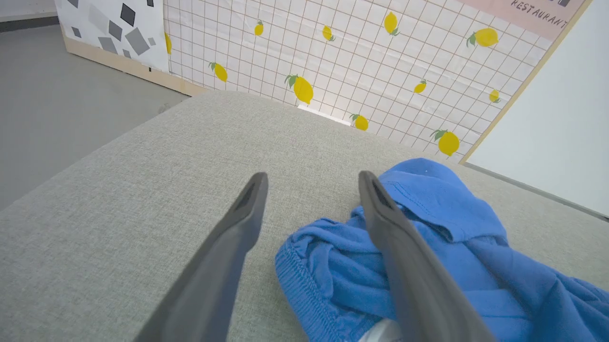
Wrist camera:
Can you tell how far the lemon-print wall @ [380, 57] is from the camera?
The lemon-print wall @ [380, 57] lies at roughly 77.7 centimeters from the camera.
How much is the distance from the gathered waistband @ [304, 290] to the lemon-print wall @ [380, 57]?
The vector from the gathered waistband @ [304, 290] to the lemon-print wall @ [380, 57] has a length of 80.3 centimeters.
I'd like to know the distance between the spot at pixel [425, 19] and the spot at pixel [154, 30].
The segment joining the spot at pixel [425, 19] and the spot at pixel [154, 30] has a length of 97.2 centimeters.
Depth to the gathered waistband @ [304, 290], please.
The gathered waistband @ [304, 290] sits 15.3 centimeters from the camera.
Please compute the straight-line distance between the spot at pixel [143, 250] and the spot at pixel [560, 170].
The Euclidean distance from the spot at pixel [143, 250] to the spot at pixel [560, 170] measures 155.2 centimeters.
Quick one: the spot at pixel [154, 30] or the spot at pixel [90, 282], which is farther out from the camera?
Given the spot at pixel [90, 282] and the spot at pixel [154, 30], the farther one from the lens is the spot at pixel [154, 30].
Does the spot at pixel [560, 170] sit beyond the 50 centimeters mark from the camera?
Yes.
